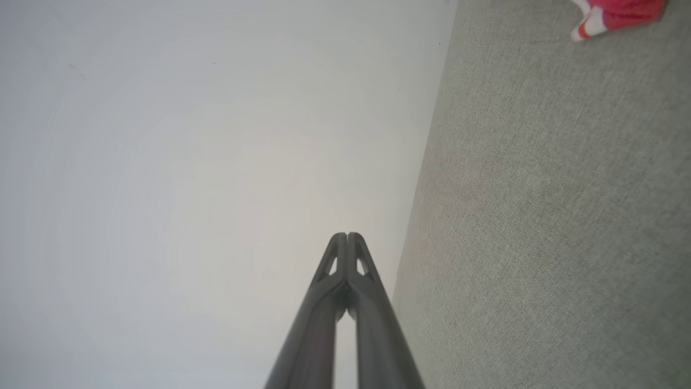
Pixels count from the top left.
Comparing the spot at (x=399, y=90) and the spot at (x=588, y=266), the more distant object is the spot at (x=399, y=90).
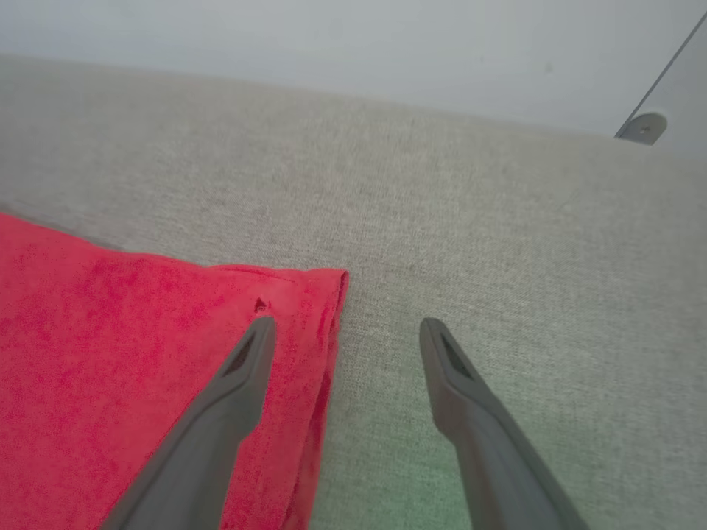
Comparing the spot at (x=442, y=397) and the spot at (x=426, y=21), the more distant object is the spot at (x=426, y=21).
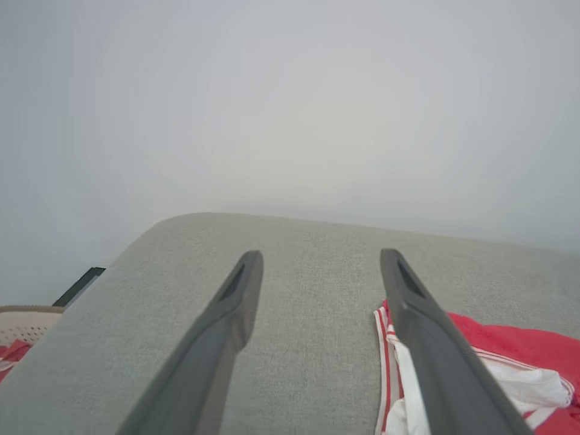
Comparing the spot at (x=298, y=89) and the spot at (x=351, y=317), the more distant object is the spot at (x=298, y=89).
